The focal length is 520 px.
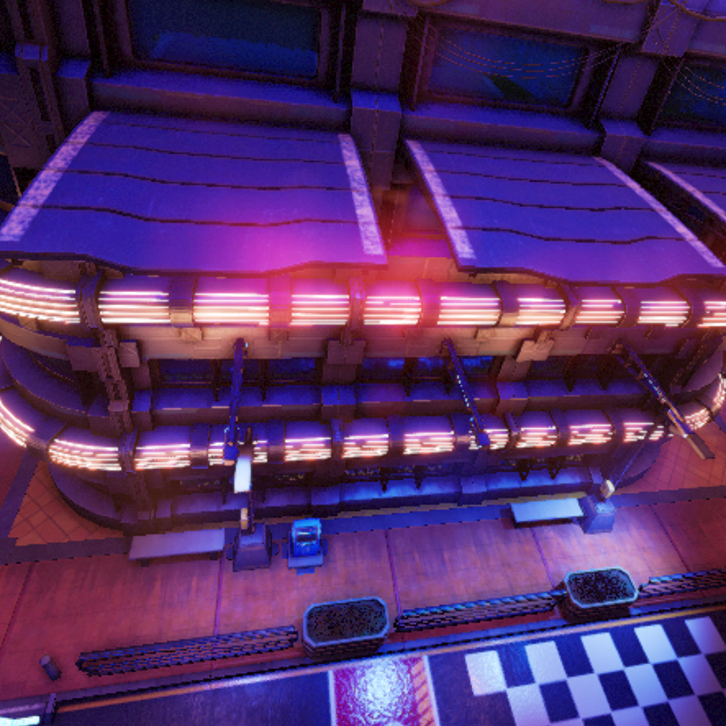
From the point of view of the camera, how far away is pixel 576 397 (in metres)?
15.4

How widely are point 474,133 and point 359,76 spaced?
2.34 meters

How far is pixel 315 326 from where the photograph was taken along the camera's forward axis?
480 inches

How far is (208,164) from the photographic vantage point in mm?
7157

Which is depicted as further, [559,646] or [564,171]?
[559,646]

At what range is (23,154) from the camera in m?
8.57

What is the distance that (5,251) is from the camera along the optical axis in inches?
214

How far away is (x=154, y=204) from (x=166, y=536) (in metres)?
12.4

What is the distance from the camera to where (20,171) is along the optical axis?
31.3 feet

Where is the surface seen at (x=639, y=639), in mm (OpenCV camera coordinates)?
(8404, 8214, 16247)

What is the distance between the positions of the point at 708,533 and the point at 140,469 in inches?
745

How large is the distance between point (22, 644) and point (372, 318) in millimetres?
12215

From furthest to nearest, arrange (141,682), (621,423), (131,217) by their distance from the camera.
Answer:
(621,423)
(141,682)
(131,217)

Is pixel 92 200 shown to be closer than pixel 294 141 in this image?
Yes

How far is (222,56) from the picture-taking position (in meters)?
8.58

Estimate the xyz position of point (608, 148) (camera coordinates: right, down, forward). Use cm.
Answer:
(490, -428, 962)

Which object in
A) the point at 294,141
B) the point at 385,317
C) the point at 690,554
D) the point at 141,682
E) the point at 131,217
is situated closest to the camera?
the point at 131,217

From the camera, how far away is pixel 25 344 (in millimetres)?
12097

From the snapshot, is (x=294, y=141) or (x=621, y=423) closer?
(x=294, y=141)

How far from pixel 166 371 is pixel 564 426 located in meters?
11.0

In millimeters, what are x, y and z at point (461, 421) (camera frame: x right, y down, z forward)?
(2835, 1580, 14925)

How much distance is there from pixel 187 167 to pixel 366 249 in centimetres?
284

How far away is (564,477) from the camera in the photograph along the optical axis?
62.3 feet
